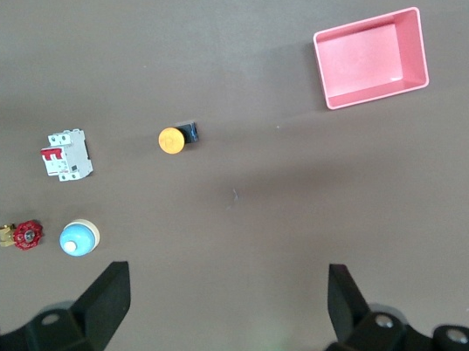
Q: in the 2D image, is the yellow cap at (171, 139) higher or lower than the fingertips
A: higher
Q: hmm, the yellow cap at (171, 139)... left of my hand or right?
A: left
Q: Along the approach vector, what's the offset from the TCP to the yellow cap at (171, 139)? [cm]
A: approx. 33.2cm
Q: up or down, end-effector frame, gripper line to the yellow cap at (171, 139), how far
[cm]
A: 3.7cm up
